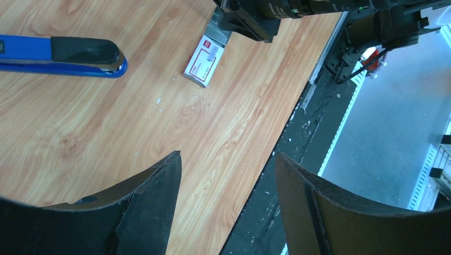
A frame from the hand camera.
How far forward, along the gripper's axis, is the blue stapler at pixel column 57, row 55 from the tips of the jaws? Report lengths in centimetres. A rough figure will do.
12 centimetres
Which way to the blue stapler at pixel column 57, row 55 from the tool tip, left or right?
left
